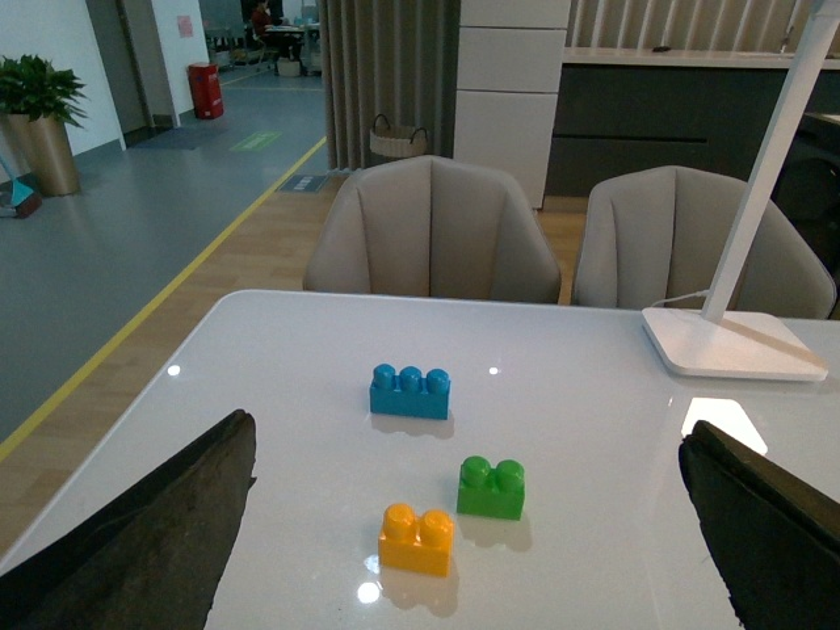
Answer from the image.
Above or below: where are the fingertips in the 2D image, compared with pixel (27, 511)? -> Above.
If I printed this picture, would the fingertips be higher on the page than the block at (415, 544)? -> Yes.
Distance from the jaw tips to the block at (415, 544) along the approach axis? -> 21.5 cm.
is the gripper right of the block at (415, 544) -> Yes.
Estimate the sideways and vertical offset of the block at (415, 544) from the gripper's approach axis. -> 1.1 cm left; 31.8 cm down.
